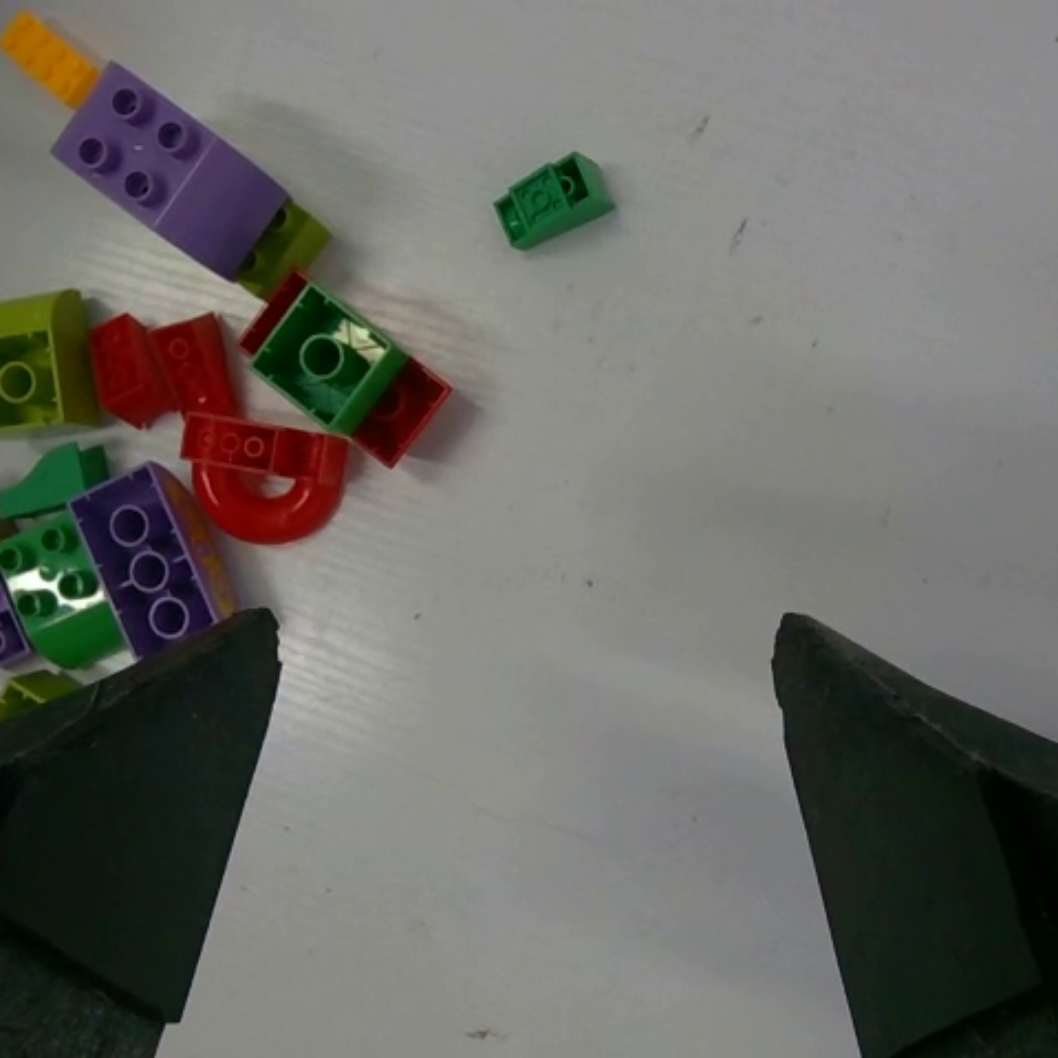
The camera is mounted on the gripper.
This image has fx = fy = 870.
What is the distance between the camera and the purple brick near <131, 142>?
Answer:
approximately 0.235m
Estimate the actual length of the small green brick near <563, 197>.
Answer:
approximately 0.035m
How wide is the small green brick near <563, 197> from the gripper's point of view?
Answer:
approximately 0.020m
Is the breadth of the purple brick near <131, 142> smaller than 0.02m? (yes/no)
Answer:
no
